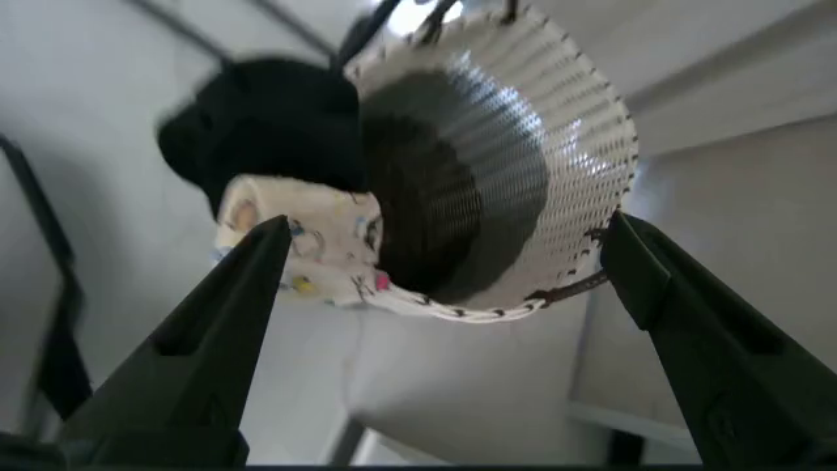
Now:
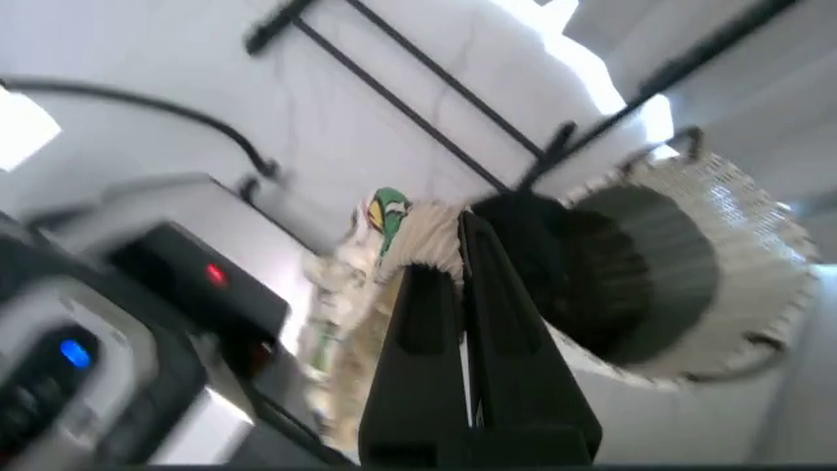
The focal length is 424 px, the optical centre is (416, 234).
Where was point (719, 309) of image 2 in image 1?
[553, 213]
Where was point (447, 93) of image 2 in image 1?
out of view
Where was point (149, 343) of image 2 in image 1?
out of view
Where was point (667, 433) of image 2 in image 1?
[511, 351]
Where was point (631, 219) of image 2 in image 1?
[448, 120]
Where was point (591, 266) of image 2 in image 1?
[413, 187]
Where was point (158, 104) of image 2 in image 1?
out of view
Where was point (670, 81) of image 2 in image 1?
out of view
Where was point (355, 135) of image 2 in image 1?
[26, 26]
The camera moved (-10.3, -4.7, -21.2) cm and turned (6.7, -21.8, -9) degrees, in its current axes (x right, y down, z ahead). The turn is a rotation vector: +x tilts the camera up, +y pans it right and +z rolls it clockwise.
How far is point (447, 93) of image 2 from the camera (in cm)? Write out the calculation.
Same point in image 1: out of view, so can't triangulate
Depth ≈ 106.5 cm
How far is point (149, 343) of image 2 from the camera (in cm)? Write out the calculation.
Same point in image 1: out of view, so can't triangulate
Depth ≈ 41.3 cm
